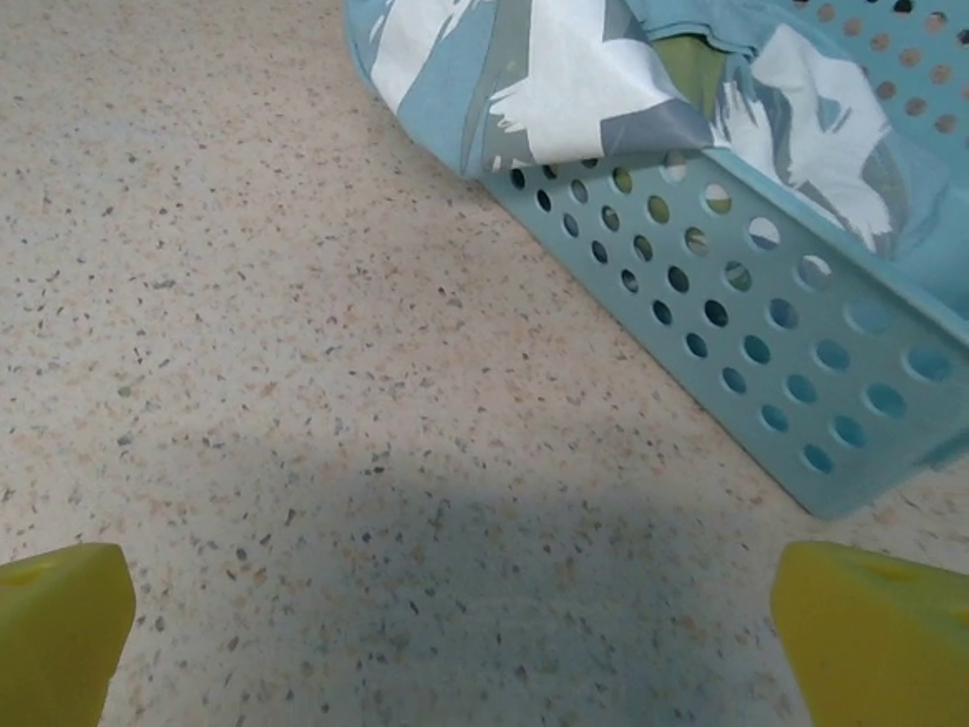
Question: Would a straight-line move of 20 cm from the gripper's fingertips be enough to reach the t-shirts seen at (571, 48)? Write 1 for yes and 0 for no.
Answer: 1

Question: Looking across the image horizontally, which side of the gripper fingers is the basket seen at (770, 346) on?
Answer: right

Question: For moving the t-shirts seen at (571, 48) to the basket seen at (770, 346), state the direction in the image: up or down.
Answer: down

Question: Determine whether a 4 cm forward translation of the gripper leaves the fingertips short of the point level with the basket seen at (770, 346). Write 1 for yes and 0 for no.
Answer: 1

